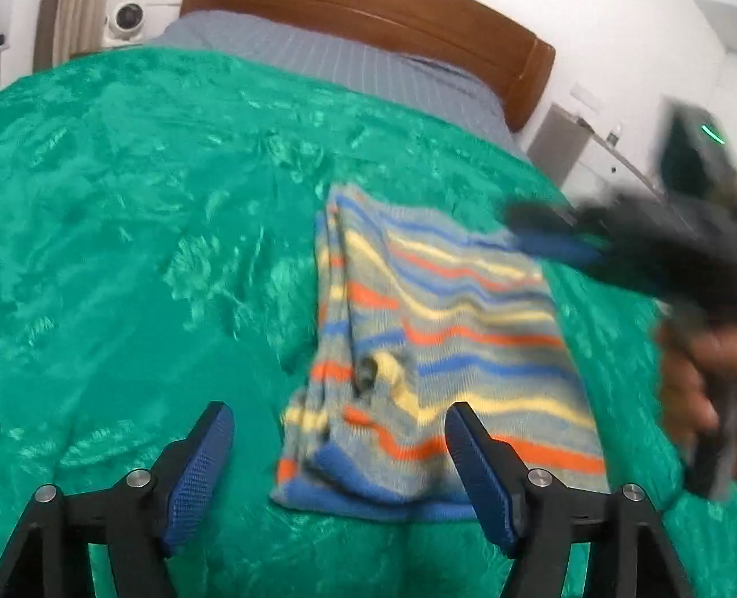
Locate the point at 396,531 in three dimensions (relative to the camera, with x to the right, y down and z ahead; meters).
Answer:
(0.015, 0.105, 0.133)

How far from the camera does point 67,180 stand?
0.204 meters

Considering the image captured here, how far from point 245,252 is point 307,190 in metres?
0.115

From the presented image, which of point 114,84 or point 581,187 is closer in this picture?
point 114,84

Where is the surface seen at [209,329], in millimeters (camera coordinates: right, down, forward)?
(-84, 16, 172)

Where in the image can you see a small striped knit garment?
[434,358]

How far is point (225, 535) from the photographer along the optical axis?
10.7 cm

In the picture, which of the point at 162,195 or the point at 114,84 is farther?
the point at 114,84

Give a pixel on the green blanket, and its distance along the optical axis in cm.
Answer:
[87, 256], 16.8 cm

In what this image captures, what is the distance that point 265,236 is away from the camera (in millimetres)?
242

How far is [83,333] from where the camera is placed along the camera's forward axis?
0.449 ft

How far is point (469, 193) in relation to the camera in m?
0.485

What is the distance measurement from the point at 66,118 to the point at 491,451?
20.81 inches

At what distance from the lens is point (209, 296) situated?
18.7 cm

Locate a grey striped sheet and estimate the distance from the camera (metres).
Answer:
(343,63), 0.998 metres

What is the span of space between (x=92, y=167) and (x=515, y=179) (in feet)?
2.430

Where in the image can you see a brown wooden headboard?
[371, 0]

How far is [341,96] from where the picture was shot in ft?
2.270

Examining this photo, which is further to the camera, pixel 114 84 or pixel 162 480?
pixel 114 84

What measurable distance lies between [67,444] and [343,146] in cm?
44.3

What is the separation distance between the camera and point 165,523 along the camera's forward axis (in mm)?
55
